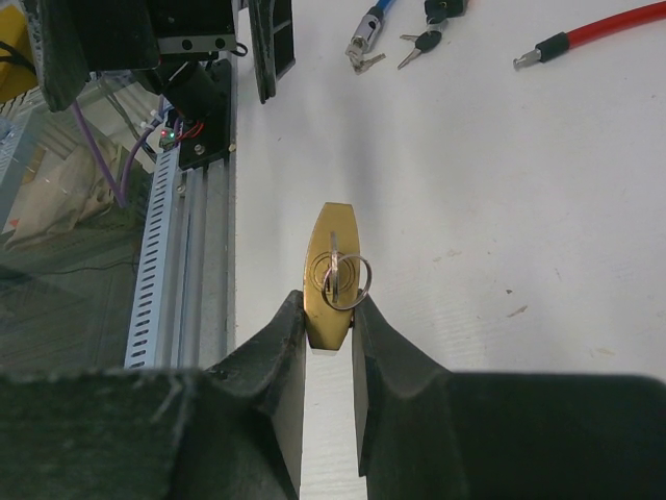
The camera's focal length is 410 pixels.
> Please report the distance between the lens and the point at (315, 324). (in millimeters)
123 millimeters from the camera.
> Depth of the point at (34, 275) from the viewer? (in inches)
Looks like 28.1 inches.
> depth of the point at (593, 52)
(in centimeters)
Depth: 37.4 centimeters.
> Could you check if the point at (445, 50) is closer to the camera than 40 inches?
Yes
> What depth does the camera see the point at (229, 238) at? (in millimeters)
Close to 429 millimeters.
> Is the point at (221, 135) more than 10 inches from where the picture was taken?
Yes
